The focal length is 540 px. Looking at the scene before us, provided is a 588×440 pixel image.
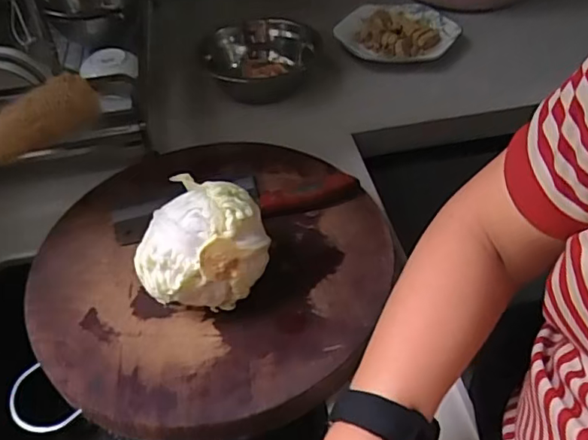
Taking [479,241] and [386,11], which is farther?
[386,11]

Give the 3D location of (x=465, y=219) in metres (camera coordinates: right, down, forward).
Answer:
(0.111, 0.000, 0.353)

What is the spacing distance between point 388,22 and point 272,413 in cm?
71.1

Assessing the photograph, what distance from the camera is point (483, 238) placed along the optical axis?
0.354 metres

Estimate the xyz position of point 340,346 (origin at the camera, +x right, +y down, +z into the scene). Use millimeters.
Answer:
(41, 112, 484)

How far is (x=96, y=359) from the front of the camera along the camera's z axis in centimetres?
48.8

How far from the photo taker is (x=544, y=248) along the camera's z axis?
14.17 inches

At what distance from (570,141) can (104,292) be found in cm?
43.9

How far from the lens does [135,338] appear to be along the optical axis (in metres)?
0.506

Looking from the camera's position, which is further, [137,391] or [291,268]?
[291,268]

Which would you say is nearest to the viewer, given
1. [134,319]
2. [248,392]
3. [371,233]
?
[248,392]

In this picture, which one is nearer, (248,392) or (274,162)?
(248,392)

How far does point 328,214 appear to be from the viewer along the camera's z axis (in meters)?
0.603

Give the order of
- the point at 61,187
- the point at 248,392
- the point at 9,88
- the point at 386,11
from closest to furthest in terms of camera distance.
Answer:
the point at 248,392 → the point at 9,88 → the point at 61,187 → the point at 386,11

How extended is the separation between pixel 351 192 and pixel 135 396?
1.009 feet

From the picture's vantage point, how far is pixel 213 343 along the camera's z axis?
0.495 metres

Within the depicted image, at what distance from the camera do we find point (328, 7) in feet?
4.512

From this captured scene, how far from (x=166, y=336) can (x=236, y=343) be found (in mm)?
68

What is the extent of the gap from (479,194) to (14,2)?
472mm

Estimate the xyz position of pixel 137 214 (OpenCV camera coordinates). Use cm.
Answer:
(-17.9, -0.6, 61.7)

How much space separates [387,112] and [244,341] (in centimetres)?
43.7

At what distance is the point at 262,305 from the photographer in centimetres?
51.8

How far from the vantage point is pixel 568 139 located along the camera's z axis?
28.7cm
